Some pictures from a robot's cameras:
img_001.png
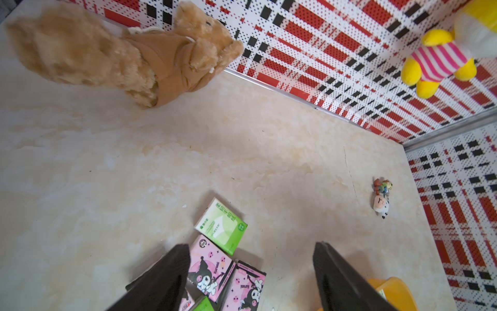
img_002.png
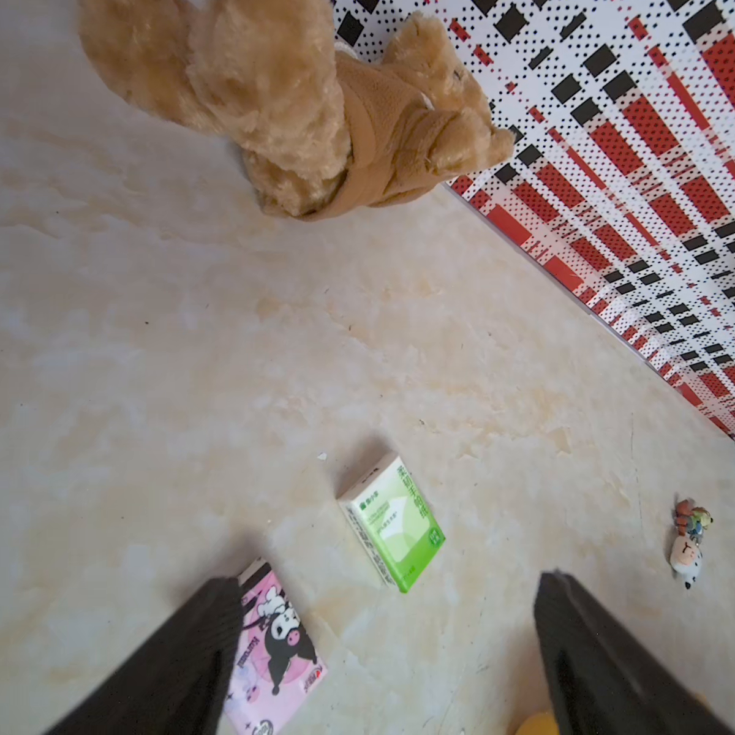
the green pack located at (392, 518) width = 5.7 centimetres
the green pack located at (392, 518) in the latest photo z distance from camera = 29.0 centimetres
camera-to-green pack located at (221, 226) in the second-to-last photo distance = 28.2 centimetres
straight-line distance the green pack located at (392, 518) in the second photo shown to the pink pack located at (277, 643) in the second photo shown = 9.9 centimetres
